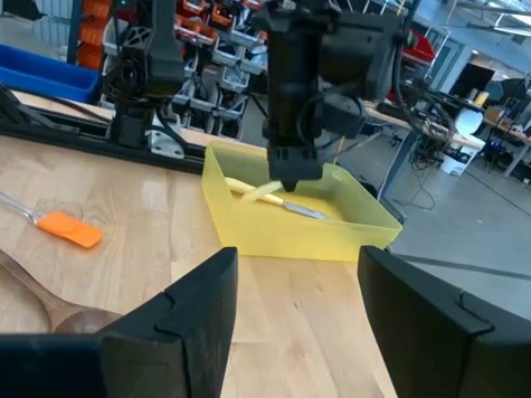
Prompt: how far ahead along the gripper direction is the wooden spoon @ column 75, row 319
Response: Roughly 125 mm ahead of the tips.

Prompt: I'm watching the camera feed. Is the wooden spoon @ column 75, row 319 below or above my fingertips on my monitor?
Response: In the picture, the wooden spoon @ column 75, row 319 is below the fingertips.

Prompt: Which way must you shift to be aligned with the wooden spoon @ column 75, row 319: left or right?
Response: Confirmed: left.

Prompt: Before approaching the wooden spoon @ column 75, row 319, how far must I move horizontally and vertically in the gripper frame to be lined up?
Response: Move the gripper 151 mm left and 125 mm down.

